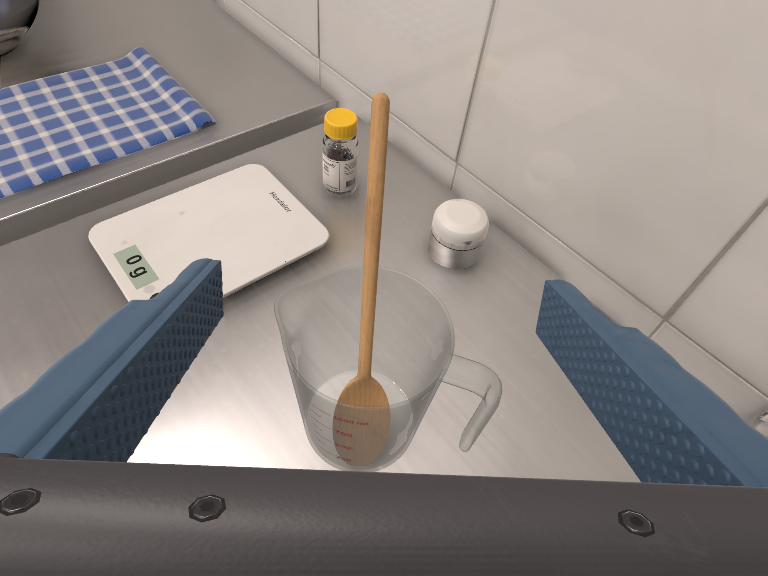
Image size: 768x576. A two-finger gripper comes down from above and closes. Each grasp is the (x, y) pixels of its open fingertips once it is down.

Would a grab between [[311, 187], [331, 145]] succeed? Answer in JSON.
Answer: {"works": false, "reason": "finger_hits_object"}

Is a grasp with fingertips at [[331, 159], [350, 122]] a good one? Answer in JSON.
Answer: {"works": true}

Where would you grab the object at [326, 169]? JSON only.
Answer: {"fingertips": [[314, 139], [367, 142]]}

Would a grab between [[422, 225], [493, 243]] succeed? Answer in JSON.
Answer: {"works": true}

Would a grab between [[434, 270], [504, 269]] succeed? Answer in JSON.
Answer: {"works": false, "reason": "misses"}

